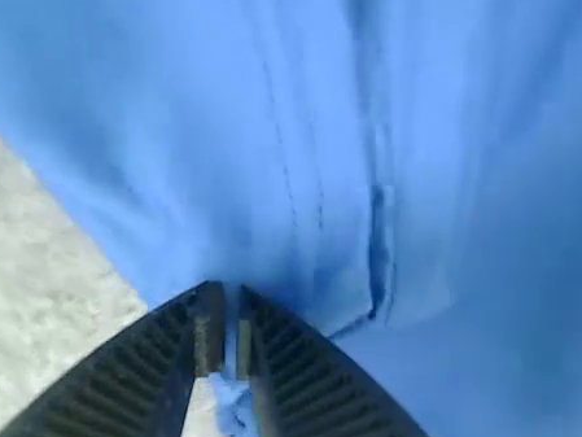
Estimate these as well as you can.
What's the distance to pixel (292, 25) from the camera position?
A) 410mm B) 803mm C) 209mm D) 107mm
D

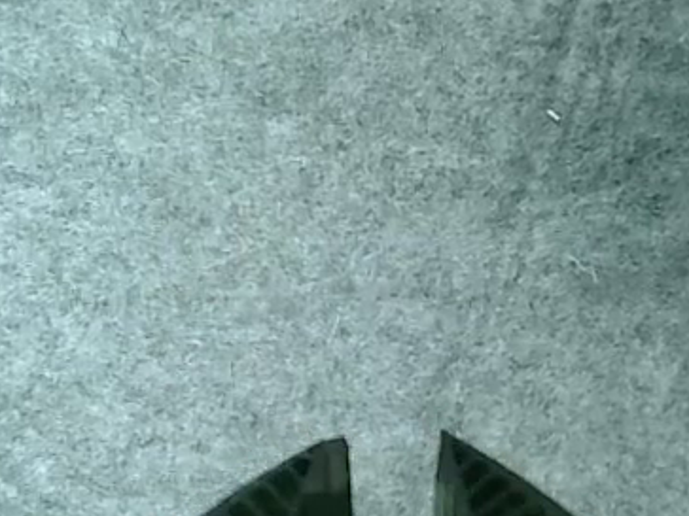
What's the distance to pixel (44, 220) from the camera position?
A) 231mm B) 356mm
A

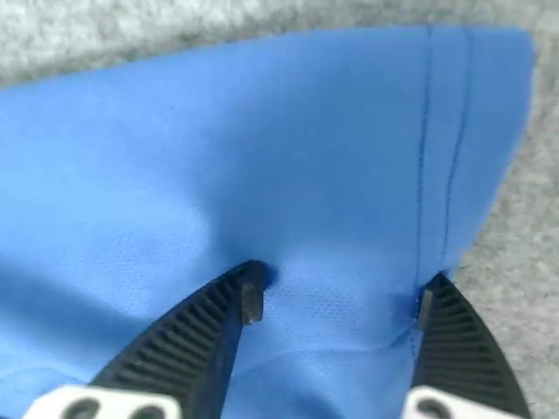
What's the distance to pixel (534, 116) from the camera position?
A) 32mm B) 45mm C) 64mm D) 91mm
D

